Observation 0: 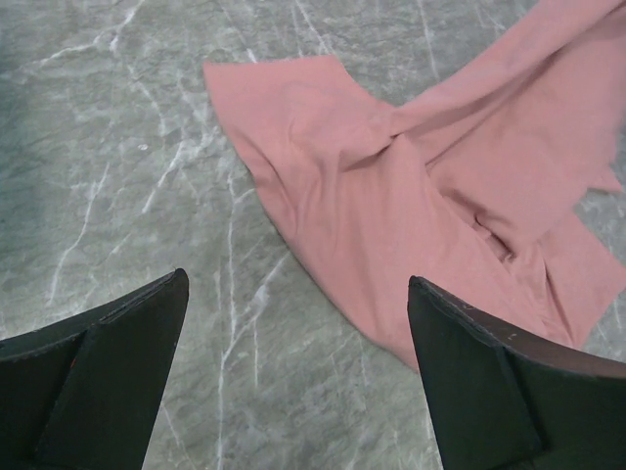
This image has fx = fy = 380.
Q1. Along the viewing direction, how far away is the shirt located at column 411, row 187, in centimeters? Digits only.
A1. 42.5

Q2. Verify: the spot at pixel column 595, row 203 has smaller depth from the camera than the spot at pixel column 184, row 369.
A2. no

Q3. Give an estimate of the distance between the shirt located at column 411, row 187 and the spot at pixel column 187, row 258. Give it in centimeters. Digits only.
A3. 24.8

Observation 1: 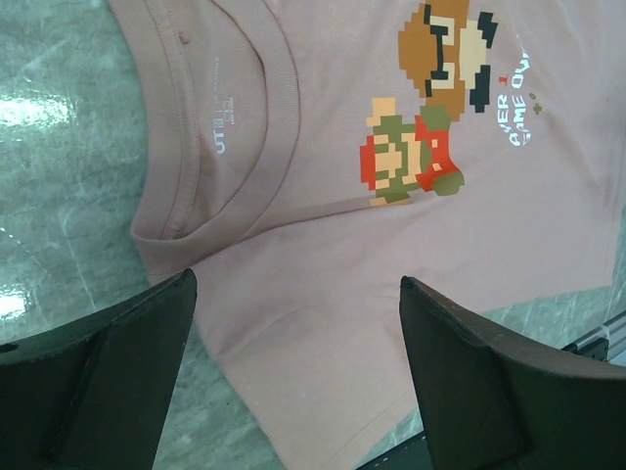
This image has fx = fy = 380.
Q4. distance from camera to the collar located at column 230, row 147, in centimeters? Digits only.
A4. 23.4

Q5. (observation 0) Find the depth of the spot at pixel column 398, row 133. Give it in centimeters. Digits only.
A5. 44.3

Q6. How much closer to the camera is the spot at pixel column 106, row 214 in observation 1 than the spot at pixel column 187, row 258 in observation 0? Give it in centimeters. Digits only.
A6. 13.8

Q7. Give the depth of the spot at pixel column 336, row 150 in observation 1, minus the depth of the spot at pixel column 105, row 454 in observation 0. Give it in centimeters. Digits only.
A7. 18.1

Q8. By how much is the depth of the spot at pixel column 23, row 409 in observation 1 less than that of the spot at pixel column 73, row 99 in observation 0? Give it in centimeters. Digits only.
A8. 29.3

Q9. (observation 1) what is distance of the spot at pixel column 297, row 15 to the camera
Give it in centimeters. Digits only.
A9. 24.1

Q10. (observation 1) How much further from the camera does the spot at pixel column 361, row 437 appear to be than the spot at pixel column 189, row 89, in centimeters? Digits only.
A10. 12.4

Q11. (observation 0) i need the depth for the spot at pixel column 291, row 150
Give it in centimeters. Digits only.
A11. 41.4

